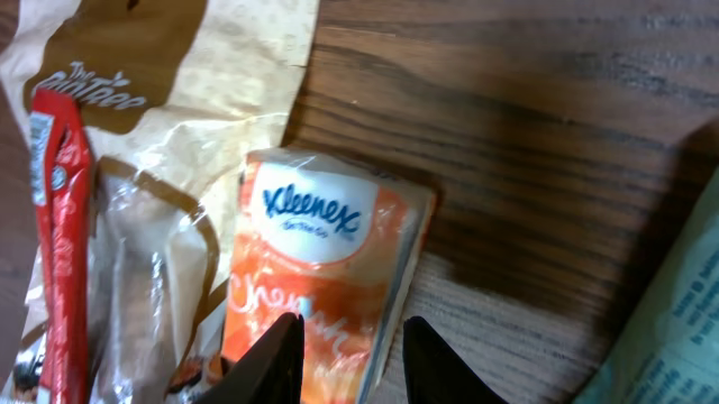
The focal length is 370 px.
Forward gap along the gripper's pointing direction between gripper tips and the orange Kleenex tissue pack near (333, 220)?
0.4 inches
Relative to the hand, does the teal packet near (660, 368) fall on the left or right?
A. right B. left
A
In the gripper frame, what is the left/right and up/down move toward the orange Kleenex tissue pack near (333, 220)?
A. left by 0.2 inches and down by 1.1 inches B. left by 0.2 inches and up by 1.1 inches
B
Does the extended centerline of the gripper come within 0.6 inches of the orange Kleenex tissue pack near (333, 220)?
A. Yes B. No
B
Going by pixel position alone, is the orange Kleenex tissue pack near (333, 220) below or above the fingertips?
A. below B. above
B
